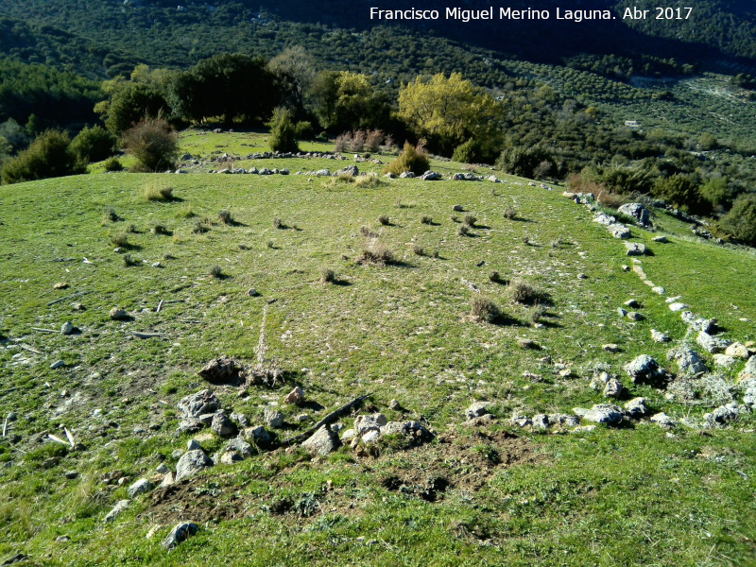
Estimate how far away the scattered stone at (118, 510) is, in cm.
479.7
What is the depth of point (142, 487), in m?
5.094
